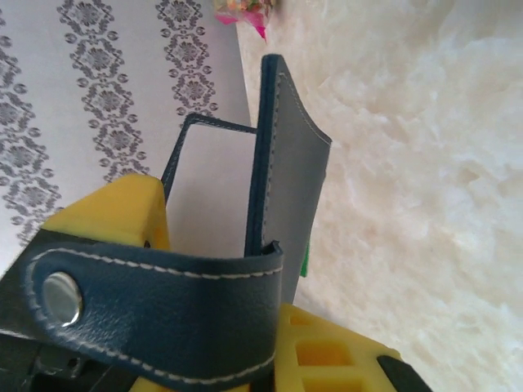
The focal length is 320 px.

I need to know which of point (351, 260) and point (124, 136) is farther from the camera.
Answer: Point (124, 136).
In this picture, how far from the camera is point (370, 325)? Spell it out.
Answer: Thirty-four centimetres.
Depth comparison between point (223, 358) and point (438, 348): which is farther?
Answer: Point (438, 348).
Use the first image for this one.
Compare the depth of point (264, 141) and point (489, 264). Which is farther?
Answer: Point (489, 264).
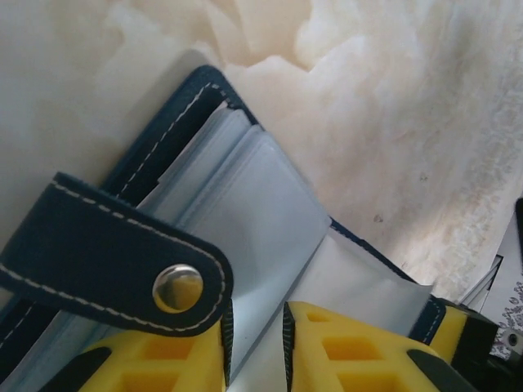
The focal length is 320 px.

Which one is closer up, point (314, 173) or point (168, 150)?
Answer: Point (168, 150).
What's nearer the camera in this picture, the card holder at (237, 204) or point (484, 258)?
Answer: The card holder at (237, 204).
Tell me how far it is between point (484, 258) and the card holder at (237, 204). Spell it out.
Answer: Fifty-three centimetres.
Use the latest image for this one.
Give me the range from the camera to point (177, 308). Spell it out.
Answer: Six centimetres.
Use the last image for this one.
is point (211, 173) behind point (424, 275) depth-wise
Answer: No.
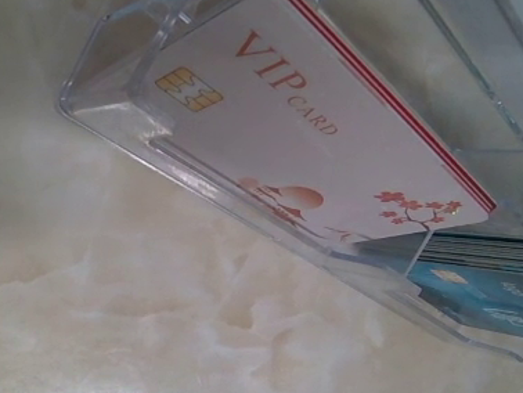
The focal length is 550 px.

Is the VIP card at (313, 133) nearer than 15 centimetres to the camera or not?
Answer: Yes.
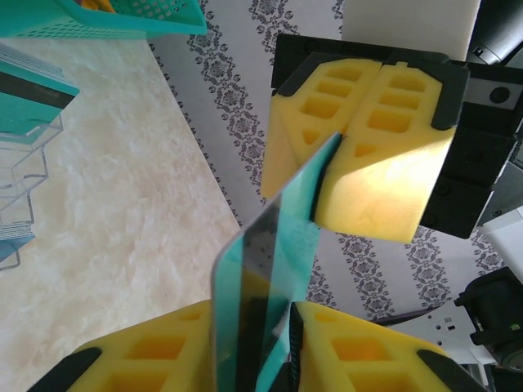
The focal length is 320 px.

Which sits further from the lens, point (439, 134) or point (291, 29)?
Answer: Point (291, 29).
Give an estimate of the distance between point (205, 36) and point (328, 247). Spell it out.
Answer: Fifty centimetres.
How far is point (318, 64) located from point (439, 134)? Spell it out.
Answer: Five centimetres.
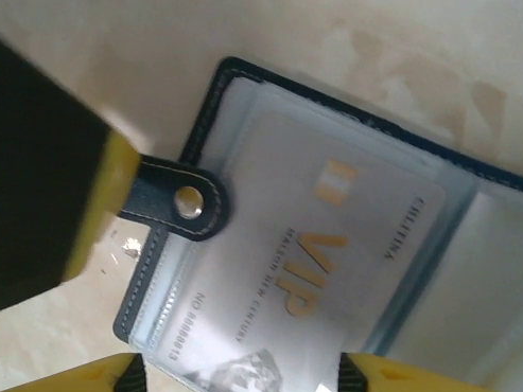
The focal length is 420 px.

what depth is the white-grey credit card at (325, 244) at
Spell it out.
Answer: Twelve centimetres.
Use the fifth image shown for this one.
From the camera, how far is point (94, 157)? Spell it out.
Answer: Eight centimetres.
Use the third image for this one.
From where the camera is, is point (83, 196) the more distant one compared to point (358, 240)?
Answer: No.
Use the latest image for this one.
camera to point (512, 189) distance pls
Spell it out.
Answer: Twelve centimetres.
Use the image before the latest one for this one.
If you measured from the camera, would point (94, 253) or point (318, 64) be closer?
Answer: Point (318, 64).
